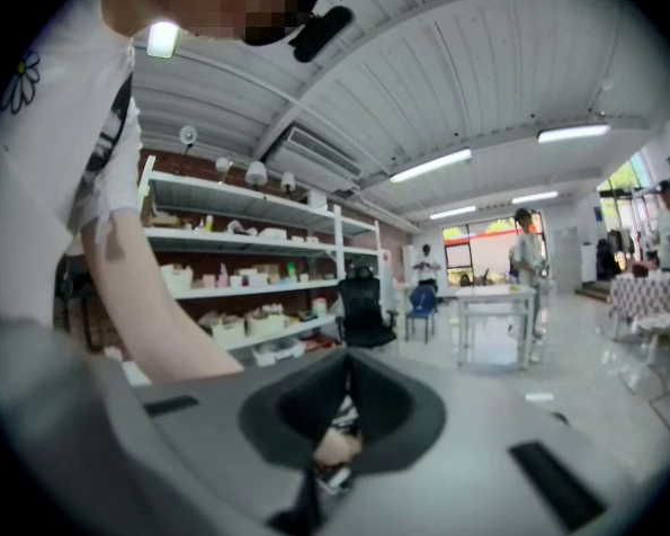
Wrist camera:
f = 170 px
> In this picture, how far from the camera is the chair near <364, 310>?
1.9m
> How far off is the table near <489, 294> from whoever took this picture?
1.3m
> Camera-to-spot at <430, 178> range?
2.9m
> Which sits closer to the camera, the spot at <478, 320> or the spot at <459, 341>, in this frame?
The spot at <459, 341>
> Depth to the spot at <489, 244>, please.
4.3m
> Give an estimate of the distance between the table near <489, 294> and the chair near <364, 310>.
1.4m
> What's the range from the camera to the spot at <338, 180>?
2.5m
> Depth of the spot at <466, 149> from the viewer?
1.5m
